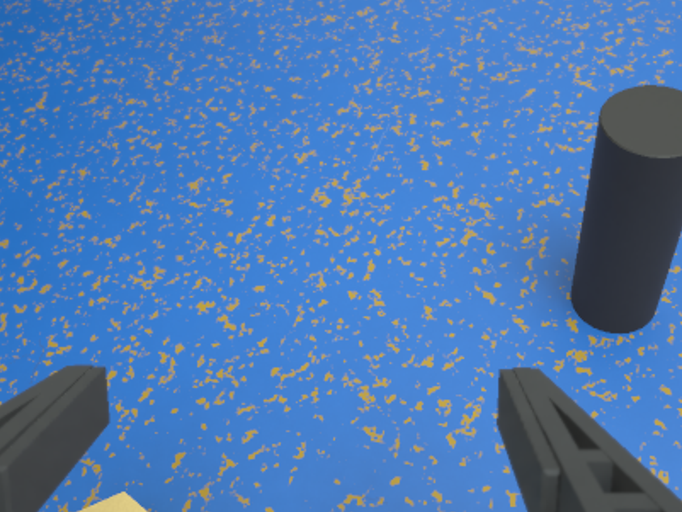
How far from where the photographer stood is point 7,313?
245 mm

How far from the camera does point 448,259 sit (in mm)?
232

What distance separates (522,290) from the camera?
220 millimetres

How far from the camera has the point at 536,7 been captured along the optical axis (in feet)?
1.023

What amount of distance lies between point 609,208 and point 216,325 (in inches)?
4.84

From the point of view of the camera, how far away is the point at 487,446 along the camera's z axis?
191 mm

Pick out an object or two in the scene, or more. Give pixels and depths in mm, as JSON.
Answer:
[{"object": "cylinder", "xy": [636, 203], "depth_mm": 164}]

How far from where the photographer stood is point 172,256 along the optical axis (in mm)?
250

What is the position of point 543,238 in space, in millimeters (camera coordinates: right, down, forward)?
(65, -6, 231)

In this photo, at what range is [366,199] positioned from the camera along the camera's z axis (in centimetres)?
25.4

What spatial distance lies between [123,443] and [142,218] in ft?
0.286

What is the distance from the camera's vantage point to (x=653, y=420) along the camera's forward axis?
0.188 metres

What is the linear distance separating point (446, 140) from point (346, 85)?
5.4cm

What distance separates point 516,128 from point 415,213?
0.180 feet

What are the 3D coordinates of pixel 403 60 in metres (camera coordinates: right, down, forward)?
(0.026, -0.082, 0.301)
